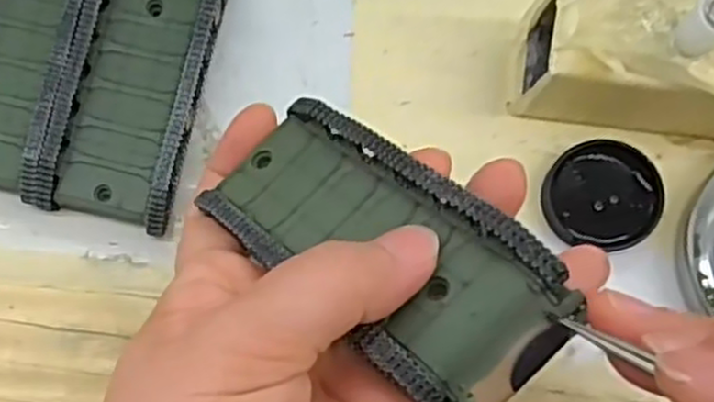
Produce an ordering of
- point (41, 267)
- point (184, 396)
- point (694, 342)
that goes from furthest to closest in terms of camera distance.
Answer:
point (41, 267) > point (694, 342) > point (184, 396)

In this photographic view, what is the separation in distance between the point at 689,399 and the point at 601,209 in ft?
0.420

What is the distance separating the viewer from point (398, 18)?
270 mm

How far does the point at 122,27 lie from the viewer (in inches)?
9.52

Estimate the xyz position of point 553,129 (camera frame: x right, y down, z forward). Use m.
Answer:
(0.062, -0.022, 0.264)

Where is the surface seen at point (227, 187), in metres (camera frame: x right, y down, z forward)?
(-0.038, -0.004, 0.205)

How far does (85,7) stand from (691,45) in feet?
0.601

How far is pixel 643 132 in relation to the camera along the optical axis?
27.0 cm

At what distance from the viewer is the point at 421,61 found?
0.266m

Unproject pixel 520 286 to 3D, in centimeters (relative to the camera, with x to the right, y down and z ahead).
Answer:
(3.4, 2.0, 16.7)

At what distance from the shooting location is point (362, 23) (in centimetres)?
26.8

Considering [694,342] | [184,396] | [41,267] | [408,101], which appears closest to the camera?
[184,396]

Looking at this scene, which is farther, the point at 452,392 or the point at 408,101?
the point at 408,101

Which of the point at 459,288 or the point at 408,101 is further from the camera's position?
the point at 408,101

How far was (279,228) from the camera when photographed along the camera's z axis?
0.627 feet

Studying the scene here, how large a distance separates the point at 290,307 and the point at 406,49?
5.73 inches

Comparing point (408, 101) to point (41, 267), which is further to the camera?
point (408, 101)

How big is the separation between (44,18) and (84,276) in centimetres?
9.0

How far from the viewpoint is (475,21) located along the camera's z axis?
0.272 metres

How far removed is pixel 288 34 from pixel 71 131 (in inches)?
3.29

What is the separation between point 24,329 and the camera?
8.47 inches

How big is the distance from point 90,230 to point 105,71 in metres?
0.054

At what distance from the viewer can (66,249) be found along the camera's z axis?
231 millimetres
